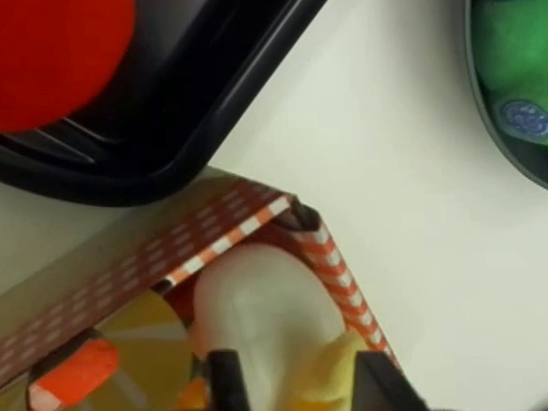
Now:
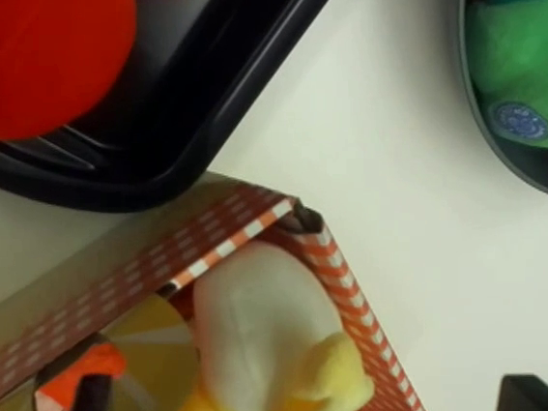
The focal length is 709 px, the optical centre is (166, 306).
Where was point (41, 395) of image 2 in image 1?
[37, 388]
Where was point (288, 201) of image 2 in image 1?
[285, 198]
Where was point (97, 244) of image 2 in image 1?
[95, 239]
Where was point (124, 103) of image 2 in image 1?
[125, 97]
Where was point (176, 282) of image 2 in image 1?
[171, 279]
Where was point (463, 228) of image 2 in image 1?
[468, 227]
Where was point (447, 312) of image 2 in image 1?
[451, 312]
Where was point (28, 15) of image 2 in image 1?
[23, 7]
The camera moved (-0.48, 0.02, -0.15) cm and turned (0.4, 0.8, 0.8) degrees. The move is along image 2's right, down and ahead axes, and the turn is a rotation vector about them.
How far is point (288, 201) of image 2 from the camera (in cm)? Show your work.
Same point in image 1: (285, 198)
Lens distortion: small
Without the rotation = (285, 198) rotated by (-0.4, -0.8, -0.8) degrees = (273, 202)
Disparity in x = 273 - 288 = -15 px
Pixels from centre = 273 - 166 = 107 px
Depth = (focal length * move right - pixels from centre * move ahead) / disparity = (709 * (-0.48) - 107 * (-0.15)) / (-15) = (-340.32 - (-16.05)) / (-15) = -324.27 / (-15) = 21.6 cm
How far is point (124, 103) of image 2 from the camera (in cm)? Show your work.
Same point in image 1: (125, 97)
Lens distortion: small
Without the rotation = (125, 97) rotated by (-0.4, -0.8, -0.8) degrees = (112, 103)
Disparity in x = 112 - 124 = -12 px
Pixels from centre = 112 - 166 = -54 px
Depth = (focal length * move right - pixels from centre * move ahead) / disparity = (709 * (-0.48) - (-54) * (-0.15)) / (-12) = (-340.32 - 8.1) / (-12) = -348.42 / (-12) = 29.0 cm
